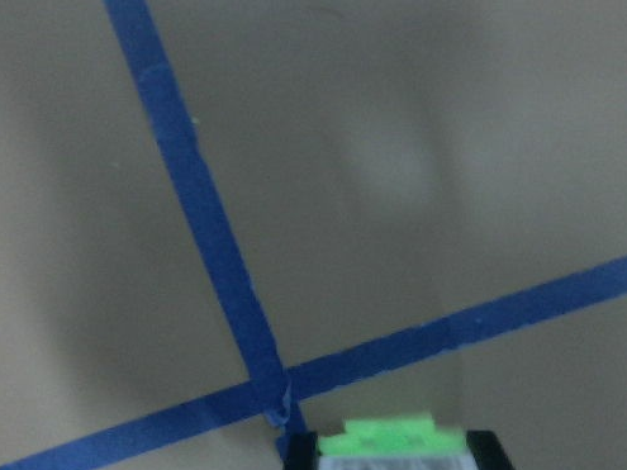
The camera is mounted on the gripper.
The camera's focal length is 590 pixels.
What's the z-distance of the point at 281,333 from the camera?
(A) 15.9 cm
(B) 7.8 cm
A
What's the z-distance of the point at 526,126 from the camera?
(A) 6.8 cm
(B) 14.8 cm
B
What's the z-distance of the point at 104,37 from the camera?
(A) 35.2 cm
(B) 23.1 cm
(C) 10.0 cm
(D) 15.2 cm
D
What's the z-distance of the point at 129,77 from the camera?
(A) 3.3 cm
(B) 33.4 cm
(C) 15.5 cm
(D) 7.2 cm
C
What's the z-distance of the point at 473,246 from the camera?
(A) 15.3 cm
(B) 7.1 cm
A
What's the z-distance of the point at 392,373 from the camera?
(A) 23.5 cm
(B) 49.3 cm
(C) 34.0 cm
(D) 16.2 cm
D
